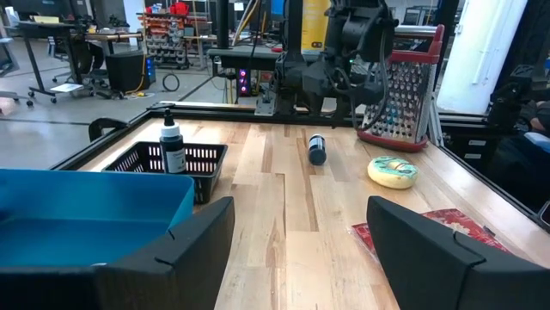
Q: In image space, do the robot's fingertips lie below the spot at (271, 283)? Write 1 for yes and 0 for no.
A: 0
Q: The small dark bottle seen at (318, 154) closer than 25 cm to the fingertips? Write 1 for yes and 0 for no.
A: 0
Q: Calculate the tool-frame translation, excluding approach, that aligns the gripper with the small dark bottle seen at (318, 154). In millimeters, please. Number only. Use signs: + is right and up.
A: 67, -121
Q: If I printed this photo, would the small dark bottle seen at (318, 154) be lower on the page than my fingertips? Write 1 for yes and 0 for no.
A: 0
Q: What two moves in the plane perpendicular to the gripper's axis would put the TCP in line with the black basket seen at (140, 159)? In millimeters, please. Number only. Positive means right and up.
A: -238, -104
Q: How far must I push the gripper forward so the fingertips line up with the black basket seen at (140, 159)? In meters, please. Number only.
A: 0.334
